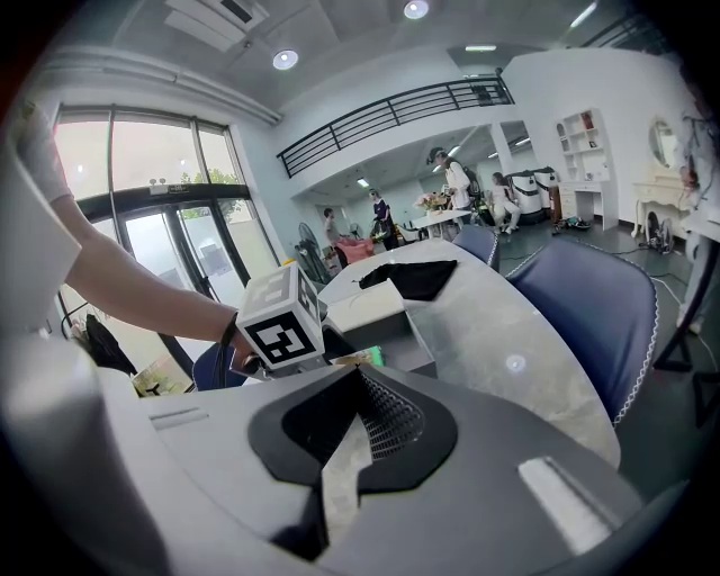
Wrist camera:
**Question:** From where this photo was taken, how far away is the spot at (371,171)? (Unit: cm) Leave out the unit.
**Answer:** 402.2

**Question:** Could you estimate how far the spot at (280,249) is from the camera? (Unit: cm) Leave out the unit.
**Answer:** 334.2

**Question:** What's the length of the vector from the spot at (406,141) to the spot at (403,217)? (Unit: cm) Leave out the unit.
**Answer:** 248.2

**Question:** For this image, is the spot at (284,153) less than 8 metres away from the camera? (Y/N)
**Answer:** Y

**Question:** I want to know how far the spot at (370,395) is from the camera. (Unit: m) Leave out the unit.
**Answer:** 0.086

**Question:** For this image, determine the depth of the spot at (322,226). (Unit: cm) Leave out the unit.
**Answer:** 469.6

